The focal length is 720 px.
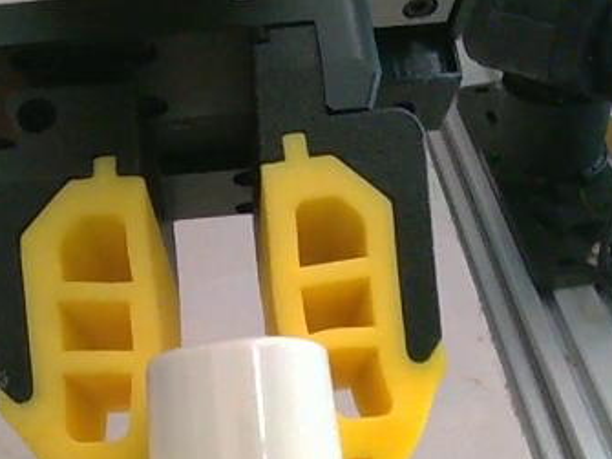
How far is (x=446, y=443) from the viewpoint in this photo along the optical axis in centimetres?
32.8

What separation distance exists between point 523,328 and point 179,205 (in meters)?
0.270

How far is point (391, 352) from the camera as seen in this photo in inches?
4.35

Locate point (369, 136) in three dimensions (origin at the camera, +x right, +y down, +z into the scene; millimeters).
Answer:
(10, -14, 113)

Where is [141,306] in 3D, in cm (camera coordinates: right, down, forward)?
(-2.5, 1.2, 10.8)

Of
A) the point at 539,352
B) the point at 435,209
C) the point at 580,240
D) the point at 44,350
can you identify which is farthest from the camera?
the point at 435,209

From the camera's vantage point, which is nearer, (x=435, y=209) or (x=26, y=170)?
(x=26, y=170)

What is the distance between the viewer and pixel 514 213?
0.429 meters

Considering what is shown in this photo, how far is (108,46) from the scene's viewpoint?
0.113 meters

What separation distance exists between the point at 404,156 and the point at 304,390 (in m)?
0.046

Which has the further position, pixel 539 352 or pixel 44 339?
pixel 539 352

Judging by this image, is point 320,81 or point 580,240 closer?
point 320,81

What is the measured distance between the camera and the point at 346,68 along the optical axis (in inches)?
4.50

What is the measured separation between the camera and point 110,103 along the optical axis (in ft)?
0.374

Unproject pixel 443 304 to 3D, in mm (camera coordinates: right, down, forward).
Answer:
(73, 41, 391)

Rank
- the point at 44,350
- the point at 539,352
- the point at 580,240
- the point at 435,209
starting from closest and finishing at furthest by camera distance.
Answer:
1. the point at 44,350
2. the point at 539,352
3. the point at 580,240
4. the point at 435,209

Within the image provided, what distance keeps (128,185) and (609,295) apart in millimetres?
337

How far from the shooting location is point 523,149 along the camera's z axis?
43.3cm

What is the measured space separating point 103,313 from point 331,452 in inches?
1.83

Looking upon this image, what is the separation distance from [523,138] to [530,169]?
20 millimetres

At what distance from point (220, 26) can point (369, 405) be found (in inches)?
2.52

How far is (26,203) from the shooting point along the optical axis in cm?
10.8

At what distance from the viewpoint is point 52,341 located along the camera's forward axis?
4.16 inches
